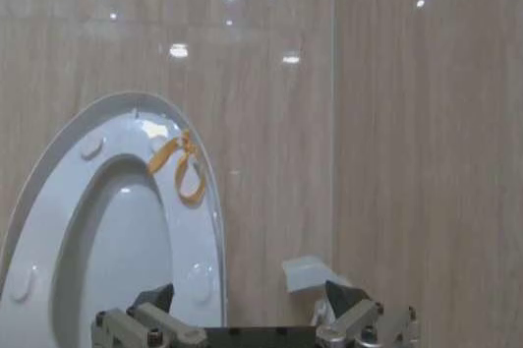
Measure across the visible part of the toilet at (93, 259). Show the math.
True size ~ 38.1 cm
Edge pixels: (2, 259), (223, 259)
Apparent size = 223 - 2 = 221 px
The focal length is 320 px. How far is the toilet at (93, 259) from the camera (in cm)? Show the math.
Distance = focal length * true size / apparent size = 320 * 38.1 / 221 = 55.2 cm
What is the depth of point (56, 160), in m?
0.601
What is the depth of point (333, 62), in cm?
88.4
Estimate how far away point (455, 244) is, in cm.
37.9
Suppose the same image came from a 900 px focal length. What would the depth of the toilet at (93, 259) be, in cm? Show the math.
Distance = focal length * true size / apparent size = 900 * 38.1 / 221 = 155.2 cm
